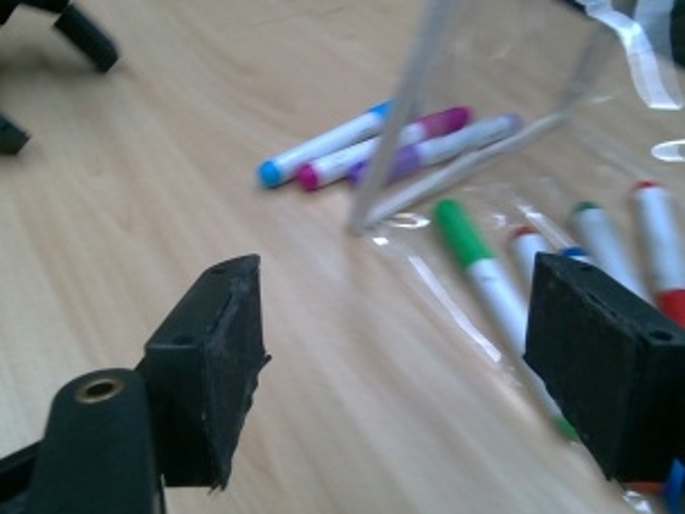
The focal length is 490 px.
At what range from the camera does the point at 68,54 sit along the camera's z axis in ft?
1.149

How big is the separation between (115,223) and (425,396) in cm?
17.8

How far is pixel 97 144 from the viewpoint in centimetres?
29.3

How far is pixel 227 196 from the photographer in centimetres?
27.5

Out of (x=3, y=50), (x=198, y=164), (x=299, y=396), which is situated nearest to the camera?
(x=299, y=396)

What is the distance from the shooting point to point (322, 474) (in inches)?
7.37

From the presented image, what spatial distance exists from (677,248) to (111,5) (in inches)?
17.62

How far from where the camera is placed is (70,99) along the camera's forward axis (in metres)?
0.317

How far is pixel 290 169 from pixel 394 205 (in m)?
0.062

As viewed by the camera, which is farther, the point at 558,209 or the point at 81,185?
the point at 558,209

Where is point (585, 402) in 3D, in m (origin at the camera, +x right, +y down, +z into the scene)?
(0.039, 0.024, 0.078)

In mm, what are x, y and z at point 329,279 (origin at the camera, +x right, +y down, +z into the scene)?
(-7, 11, 245)

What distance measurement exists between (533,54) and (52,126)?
1.227 ft

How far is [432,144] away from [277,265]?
0.127 meters

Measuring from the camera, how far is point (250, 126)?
0.317 meters

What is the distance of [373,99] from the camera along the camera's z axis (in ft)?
1.148

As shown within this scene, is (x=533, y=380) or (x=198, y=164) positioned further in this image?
(x=198, y=164)

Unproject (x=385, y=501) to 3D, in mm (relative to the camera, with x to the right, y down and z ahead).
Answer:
(16, 92, 183)

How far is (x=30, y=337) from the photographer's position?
8.32 inches

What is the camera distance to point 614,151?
33.9cm

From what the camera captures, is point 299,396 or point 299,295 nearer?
point 299,396

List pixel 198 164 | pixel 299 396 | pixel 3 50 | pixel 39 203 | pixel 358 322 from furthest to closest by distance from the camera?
1. pixel 3 50
2. pixel 198 164
3. pixel 39 203
4. pixel 358 322
5. pixel 299 396

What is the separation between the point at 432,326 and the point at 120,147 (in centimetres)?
21.0
